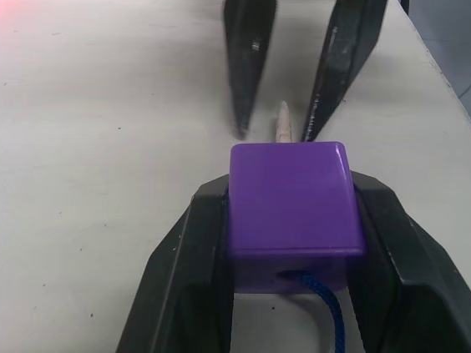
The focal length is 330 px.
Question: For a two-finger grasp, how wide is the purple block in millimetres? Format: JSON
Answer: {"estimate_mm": 29}

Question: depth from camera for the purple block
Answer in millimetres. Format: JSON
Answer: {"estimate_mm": 74}

